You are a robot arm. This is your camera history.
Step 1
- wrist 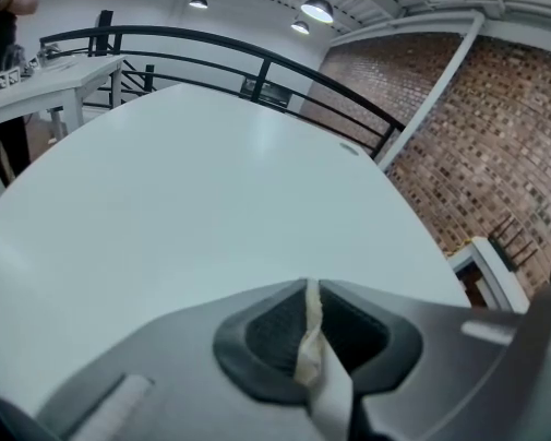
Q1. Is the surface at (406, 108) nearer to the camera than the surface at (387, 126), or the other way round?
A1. surface at (406, 108)

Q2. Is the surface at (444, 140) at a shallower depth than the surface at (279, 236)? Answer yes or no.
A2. No.

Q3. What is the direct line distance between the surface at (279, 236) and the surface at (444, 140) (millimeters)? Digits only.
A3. 1699

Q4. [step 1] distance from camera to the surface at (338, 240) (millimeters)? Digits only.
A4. 168

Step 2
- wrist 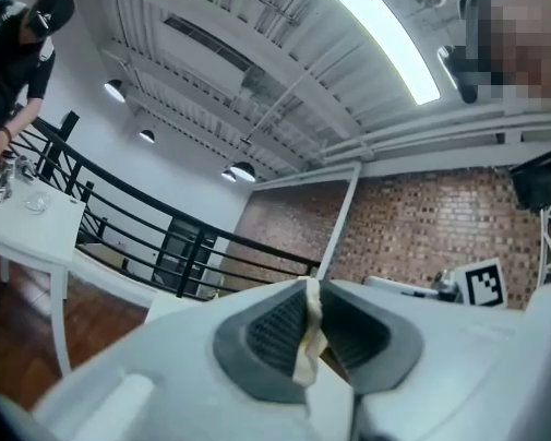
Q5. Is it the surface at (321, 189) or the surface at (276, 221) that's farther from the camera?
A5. surface at (276, 221)

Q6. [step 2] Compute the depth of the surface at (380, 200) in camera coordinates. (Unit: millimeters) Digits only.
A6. 1684

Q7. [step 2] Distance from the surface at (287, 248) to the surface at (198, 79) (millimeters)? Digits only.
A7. 3417

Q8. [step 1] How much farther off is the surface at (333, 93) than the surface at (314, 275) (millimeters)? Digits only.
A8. 2595

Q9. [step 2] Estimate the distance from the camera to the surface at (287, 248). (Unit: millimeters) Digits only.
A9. 2965

